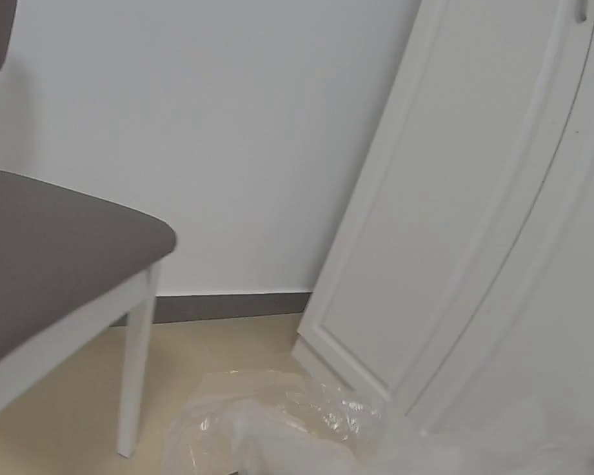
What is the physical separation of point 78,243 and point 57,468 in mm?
448

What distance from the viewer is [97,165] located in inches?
25.20

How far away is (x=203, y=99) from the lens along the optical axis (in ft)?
2.39

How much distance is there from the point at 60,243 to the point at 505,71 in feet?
2.54

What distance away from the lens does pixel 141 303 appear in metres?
0.39

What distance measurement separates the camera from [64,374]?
0.57 metres

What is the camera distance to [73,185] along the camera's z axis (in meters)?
0.62

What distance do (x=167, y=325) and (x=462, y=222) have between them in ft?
2.62

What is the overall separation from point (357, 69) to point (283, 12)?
28.3 centimetres

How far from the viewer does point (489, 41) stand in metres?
0.61

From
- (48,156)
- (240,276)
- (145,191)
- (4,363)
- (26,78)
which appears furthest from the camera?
(240,276)

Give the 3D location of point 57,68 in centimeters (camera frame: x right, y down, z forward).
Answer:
(-43.9, -34.8, 52.1)

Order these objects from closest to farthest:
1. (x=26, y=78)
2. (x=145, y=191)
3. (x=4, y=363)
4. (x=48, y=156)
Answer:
(x=4, y=363), (x=26, y=78), (x=48, y=156), (x=145, y=191)

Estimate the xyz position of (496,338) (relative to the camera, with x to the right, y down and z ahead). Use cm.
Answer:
(37.5, 17.1, 55.5)

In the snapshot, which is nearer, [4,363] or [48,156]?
[4,363]

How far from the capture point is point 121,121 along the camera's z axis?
638mm

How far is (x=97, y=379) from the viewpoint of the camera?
0.60 m

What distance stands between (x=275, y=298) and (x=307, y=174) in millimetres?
431

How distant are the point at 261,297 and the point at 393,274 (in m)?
0.50

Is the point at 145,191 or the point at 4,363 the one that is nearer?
the point at 4,363

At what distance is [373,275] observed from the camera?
0.78 m

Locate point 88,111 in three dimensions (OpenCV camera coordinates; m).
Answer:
(-0.407, -0.274, 0.589)
